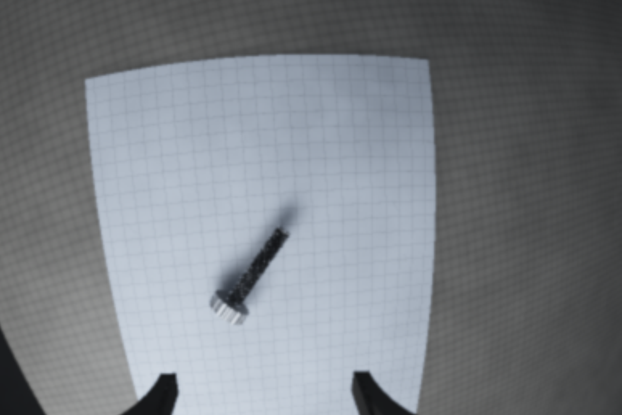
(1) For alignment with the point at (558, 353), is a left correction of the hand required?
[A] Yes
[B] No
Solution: [B]
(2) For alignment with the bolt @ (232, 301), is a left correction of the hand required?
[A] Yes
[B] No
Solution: [A]
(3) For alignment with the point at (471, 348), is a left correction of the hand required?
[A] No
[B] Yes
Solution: [A]
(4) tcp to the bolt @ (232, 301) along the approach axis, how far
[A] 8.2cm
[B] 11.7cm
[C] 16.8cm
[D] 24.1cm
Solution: [B]
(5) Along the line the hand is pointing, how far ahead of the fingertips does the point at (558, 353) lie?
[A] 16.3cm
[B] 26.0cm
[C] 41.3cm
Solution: [A]
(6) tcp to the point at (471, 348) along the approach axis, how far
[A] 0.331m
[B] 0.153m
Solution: [B]
